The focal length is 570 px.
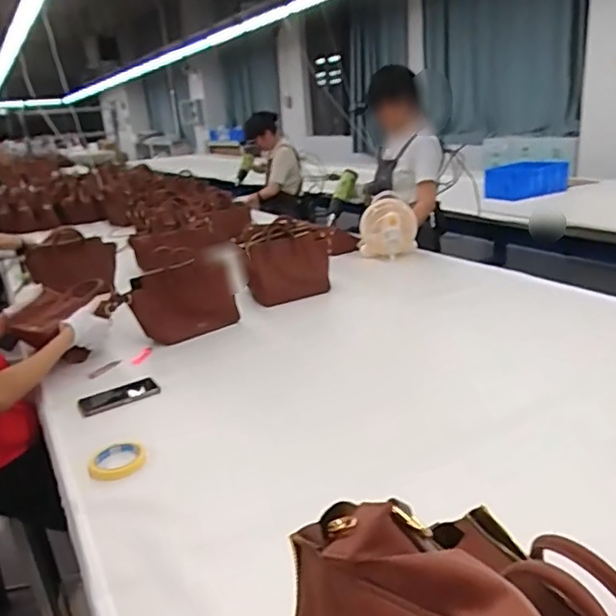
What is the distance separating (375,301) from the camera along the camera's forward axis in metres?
1.881

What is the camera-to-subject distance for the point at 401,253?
2.310 meters

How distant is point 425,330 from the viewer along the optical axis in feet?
5.839

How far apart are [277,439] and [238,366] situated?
214 millimetres

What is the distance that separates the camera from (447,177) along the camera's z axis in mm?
2741

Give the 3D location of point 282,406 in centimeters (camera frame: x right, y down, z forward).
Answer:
(-6.2, 24.3, 141.7)

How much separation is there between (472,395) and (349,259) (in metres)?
1.033

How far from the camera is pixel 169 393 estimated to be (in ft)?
4.324

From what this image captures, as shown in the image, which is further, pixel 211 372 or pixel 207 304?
pixel 207 304

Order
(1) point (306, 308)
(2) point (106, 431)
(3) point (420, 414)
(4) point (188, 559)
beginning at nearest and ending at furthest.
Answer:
(4) point (188, 559) → (2) point (106, 431) → (3) point (420, 414) → (1) point (306, 308)

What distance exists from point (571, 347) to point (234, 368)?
882 mm

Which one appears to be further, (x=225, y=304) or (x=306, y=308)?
(x=306, y=308)

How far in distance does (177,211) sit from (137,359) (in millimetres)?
1409

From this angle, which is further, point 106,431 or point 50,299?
point 50,299

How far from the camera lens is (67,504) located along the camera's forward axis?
3.201 ft

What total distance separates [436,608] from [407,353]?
147.0cm

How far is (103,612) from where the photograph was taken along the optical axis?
78.9 cm

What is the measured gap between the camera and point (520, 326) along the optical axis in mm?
1686

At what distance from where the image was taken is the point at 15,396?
127.7cm

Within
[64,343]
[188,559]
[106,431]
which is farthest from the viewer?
[64,343]

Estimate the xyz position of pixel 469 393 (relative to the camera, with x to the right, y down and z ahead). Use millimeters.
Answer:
(435, 229, 1538)

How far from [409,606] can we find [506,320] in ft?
5.054

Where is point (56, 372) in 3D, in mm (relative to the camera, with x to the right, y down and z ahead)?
(-636, 164, 1451)
